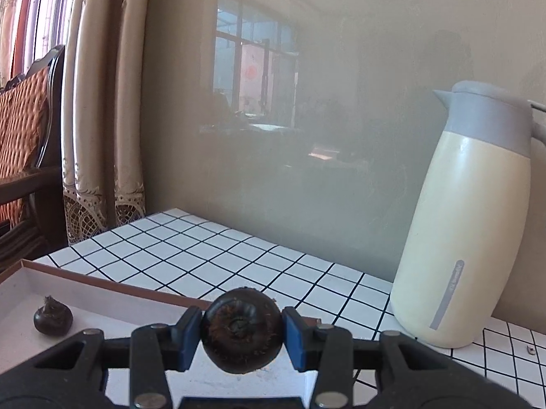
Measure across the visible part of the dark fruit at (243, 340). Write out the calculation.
Physical size ≈ 3.8 cm
Endpoints: (233, 289), (250, 371)
Size in pixels = √((250 − 233)² + (371 − 289)²) = 84 px
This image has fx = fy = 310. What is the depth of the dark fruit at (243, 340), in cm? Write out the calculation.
Depth = focal length × physical size ÷ size in pixels = 310 × 3.8 ÷ 84 = 14.0 cm
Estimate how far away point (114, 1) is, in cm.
44.2
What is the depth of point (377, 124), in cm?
37.1
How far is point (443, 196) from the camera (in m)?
0.25
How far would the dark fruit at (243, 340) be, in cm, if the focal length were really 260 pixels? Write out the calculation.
Depth = focal length × physical size ÷ size in pixels = 260 × 3.8 ÷ 84 = 11.8 cm
